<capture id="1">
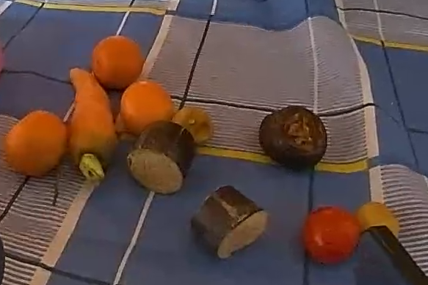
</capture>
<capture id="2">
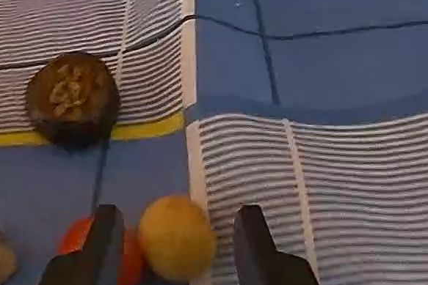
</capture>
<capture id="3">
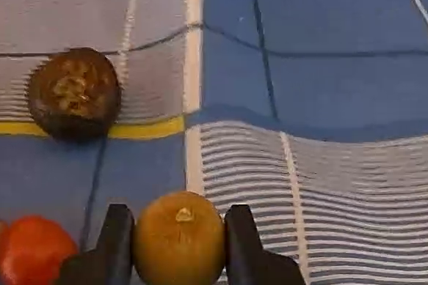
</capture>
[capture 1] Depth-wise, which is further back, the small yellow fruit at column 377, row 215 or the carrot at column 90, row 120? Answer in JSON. {"value": "carrot"}
